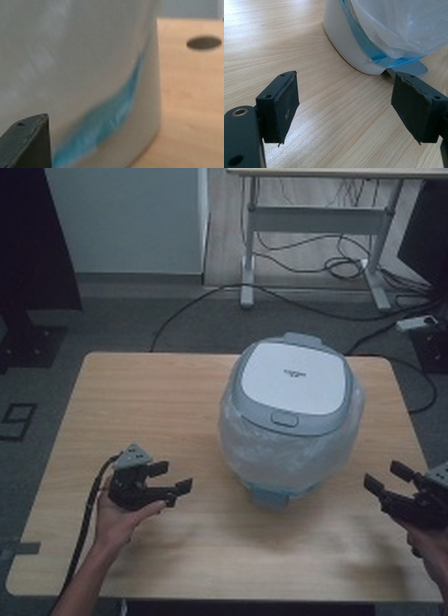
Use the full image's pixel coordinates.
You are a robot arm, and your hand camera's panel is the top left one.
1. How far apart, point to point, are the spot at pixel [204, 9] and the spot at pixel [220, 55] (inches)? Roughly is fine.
Close to 59 in.
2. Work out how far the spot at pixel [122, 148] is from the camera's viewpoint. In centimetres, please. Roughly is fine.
Looks like 24 cm.
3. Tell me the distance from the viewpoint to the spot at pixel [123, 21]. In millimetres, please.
Depth: 154 mm.
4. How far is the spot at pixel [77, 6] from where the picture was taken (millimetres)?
That's 139 mm.
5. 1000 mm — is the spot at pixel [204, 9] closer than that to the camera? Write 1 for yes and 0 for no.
0
